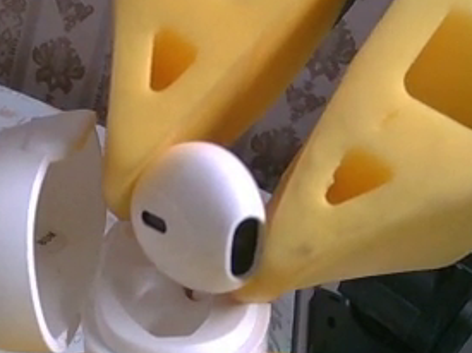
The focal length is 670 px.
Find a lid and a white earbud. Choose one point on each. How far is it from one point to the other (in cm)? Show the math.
Lid: pixel (16, 228), depth ≈ 6.5 cm
White earbud: pixel (196, 204), depth ≈ 6.4 cm
Gap in the image plane ≈ 1.8 cm
Depth gap = 6.5 − 6.4 = 0.1 cm
Total distance = √(gap in the image plane² + depth gap²) = √(1.8² + 0.1²) = 1.8 cm
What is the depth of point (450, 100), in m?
0.071
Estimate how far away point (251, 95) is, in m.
0.076
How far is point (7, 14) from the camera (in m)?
0.794
